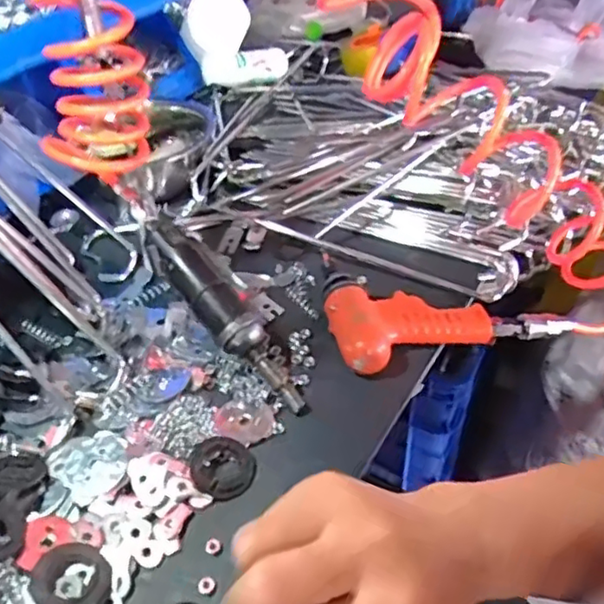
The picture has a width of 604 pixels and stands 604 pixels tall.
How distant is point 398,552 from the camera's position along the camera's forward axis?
0.758 ft

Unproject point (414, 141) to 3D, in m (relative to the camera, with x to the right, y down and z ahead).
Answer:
(0.132, -0.187, 0.724)

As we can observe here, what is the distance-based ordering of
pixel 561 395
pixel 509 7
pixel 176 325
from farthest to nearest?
1. pixel 509 7
2. pixel 561 395
3. pixel 176 325

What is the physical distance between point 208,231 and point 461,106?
32.2cm

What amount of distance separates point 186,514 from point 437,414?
1.426 feet

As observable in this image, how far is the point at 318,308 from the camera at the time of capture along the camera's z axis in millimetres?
599

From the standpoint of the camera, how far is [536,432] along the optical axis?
2.634 feet

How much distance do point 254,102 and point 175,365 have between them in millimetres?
573

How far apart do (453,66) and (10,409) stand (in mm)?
805

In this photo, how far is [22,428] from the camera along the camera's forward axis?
1.693ft

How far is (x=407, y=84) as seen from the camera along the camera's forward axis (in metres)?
0.508

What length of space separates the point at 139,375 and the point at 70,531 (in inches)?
5.68

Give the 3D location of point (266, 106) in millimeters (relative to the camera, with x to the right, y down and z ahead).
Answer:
(-54, -302, 955)

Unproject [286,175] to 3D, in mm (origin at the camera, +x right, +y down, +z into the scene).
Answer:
(-19, -157, 771)

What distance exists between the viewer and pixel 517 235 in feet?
2.139

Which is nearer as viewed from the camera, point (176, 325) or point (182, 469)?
point (182, 469)

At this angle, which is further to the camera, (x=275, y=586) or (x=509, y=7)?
(x=509, y=7)

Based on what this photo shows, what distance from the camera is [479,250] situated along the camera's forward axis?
2.162ft

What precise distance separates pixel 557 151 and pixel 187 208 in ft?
1.434

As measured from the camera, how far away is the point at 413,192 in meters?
0.708

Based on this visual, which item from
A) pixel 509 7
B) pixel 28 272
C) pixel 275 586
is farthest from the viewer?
pixel 509 7

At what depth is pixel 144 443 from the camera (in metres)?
0.489

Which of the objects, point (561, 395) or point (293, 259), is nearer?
point (293, 259)
